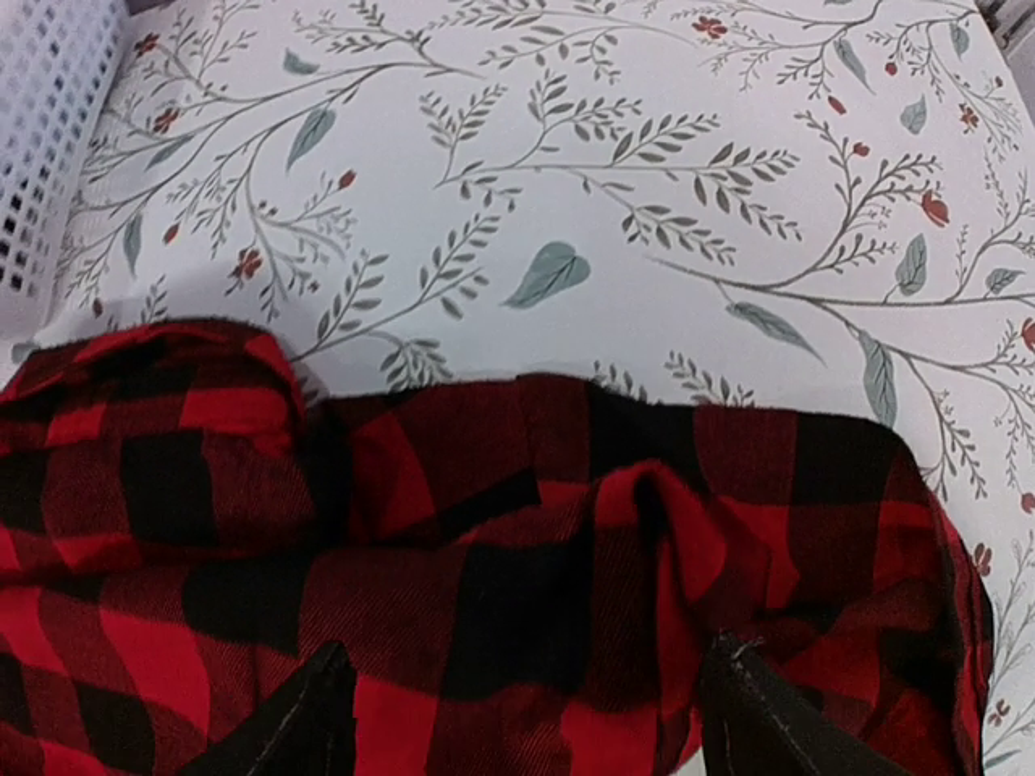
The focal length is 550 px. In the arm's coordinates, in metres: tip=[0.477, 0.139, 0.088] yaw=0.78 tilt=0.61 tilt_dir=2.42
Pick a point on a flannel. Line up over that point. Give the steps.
Flannel: at (526, 553)
Spot straight below the gripper: (539, 586)
Gap right in the image ≈ -0.002 m
Gap up in the image ≈ 0.017 m
Image right, in the arm's axes = (cos(yaw), sin(yaw)) = (cos(0.78), sin(0.78)) = (0.711, 0.703)
Image up, in the arm's axes = (-sin(yaw), cos(yaw)) = (-0.703, 0.711)
Move = gap right · image right + gap up · image up = -0.002 · (0.711, 0.703) + 0.017 · (-0.703, 0.711) = (-0.013, 0.011) m
Target = tip + move = (0.477, 0.139) + (-0.013, 0.011) = (0.464, 0.150) m
Distance to move = √((-0.013)² + 0.011²) = 0.017 m
Already lined up (within 0.02 m)? 0.017 < 0.02, so yes
